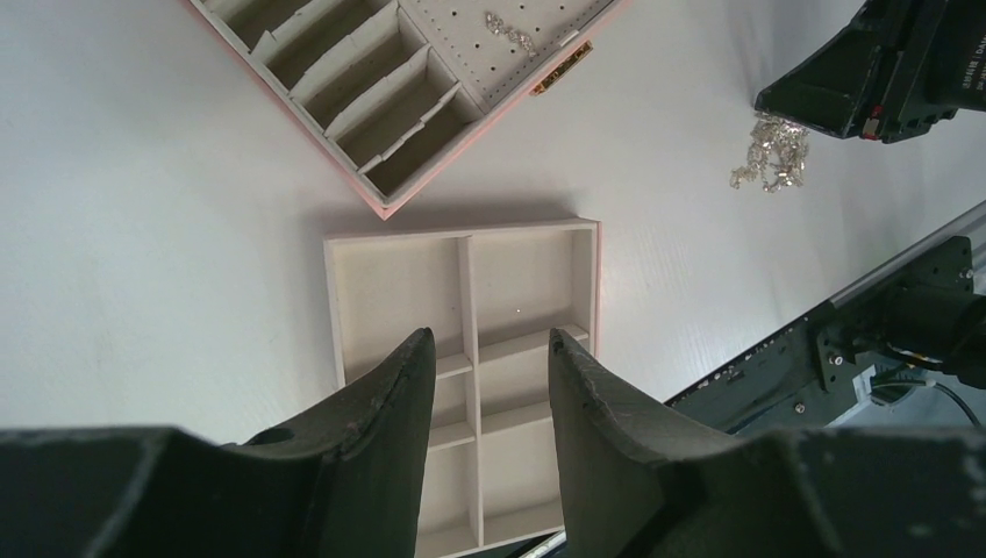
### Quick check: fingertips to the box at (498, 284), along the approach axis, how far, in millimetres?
Roughly 126mm.

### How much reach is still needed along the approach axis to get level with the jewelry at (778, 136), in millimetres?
Roughly 248mm.

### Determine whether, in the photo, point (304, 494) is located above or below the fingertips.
Below.

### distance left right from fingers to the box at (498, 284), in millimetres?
4mm right.

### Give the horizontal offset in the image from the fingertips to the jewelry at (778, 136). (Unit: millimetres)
221mm right.

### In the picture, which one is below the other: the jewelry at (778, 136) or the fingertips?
The fingertips.

